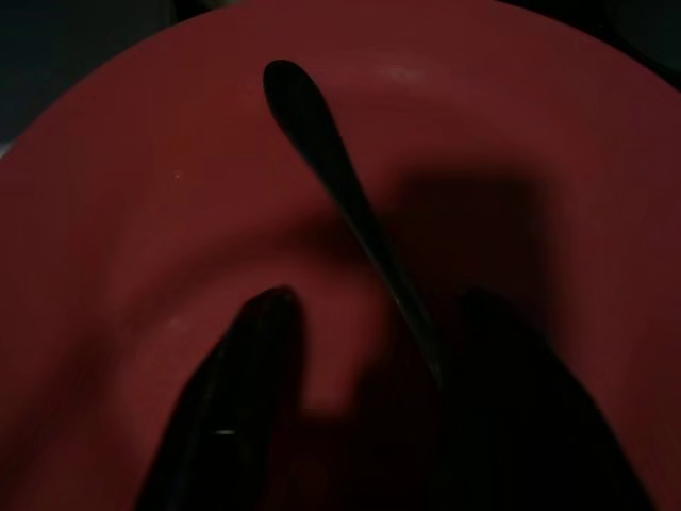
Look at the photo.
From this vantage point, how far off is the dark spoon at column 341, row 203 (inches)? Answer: about 4.5 inches
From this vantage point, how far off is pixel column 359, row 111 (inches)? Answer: about 4.9 inches
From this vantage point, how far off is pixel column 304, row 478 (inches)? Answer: about 3.9 inches
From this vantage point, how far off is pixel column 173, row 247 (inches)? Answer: about 4.6 inches
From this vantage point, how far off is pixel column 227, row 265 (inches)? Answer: about 4.5 inches
